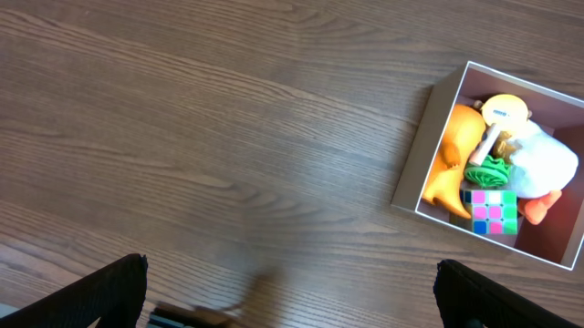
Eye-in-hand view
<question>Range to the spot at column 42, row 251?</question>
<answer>That's 437 mm.</answer>
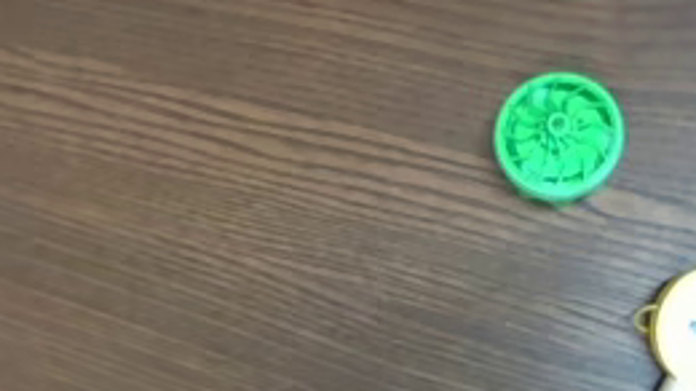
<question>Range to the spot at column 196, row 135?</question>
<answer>That's 414 mm.</answer>
